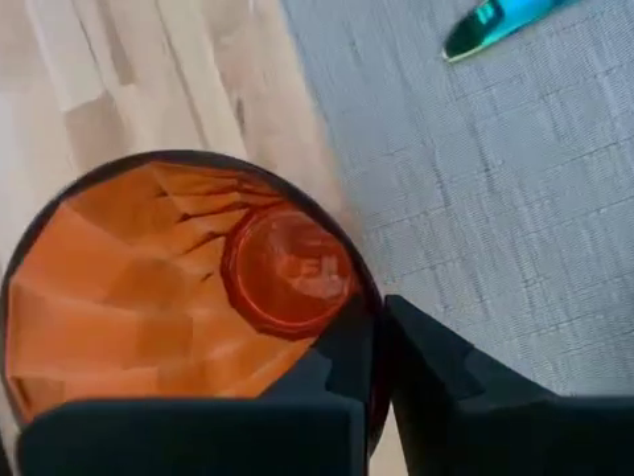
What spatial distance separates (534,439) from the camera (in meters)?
0.039

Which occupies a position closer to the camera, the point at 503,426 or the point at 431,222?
the point at 503,426

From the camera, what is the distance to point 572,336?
186 mm

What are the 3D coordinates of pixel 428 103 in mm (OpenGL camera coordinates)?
(52, 63, -197)

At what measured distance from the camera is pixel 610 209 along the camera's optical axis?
182 millimetres

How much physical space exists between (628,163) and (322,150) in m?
0.138

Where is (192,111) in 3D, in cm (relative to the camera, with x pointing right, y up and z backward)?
(-6.2, 6.3, -21.9)

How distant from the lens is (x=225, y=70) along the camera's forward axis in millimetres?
216

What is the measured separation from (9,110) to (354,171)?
0.622ft

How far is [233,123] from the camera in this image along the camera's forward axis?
215 mm

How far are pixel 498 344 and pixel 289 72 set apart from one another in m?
0.163

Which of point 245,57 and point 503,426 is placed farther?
point 245,57

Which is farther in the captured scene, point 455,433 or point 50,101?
point 50,101

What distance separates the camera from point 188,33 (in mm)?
219

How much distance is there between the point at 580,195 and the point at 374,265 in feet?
0.323

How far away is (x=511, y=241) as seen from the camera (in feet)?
0.626

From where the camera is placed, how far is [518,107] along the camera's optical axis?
18.9 cm
